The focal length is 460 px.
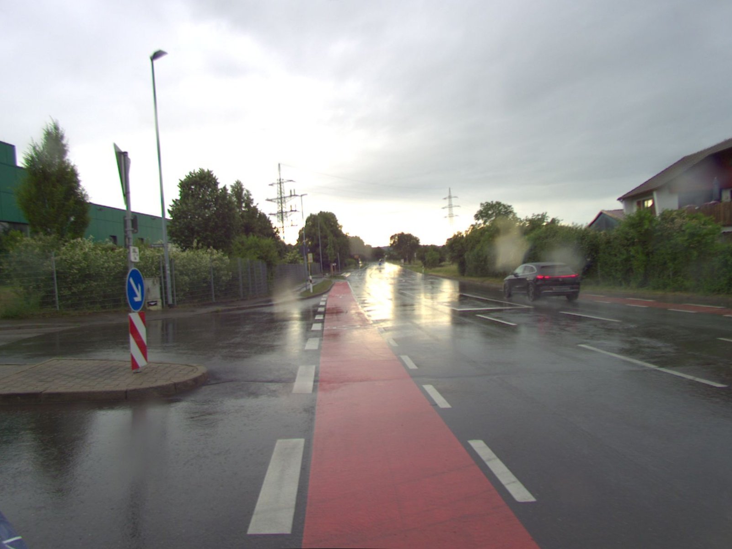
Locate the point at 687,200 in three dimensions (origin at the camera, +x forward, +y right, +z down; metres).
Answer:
(35.35, 23.67, -5.31)

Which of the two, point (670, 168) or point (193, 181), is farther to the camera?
point (670, 168)

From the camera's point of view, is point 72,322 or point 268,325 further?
point 268,325

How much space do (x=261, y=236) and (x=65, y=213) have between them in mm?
20159

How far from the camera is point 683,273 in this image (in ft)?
64.3

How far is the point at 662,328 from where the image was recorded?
811 inches

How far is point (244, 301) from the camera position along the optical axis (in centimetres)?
2344

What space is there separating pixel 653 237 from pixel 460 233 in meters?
29.1

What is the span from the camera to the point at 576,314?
14.2 meters

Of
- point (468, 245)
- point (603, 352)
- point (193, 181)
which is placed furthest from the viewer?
point (468, 245)

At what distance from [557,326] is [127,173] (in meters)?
15.6

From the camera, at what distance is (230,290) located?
79.8 feet

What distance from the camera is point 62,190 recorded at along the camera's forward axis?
17.9 metres

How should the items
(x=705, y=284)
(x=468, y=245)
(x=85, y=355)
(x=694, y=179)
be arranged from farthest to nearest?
(x=468, y=245) > (x=694, y=179) > (x=705, y=284) > (x=85, y=355)

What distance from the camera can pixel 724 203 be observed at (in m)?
26.5

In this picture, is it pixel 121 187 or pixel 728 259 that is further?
pixel 728 259

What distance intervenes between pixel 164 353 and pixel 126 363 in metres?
1.42

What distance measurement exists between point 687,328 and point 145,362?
21.7 m

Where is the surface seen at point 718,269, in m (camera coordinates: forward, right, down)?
(17.95, 13.10, -0.19)

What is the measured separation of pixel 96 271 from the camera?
1695cm

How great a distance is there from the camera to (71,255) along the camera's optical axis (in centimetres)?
1624

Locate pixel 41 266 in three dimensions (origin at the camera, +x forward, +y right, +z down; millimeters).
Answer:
(15472, -11516, -265)

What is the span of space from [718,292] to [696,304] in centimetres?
90
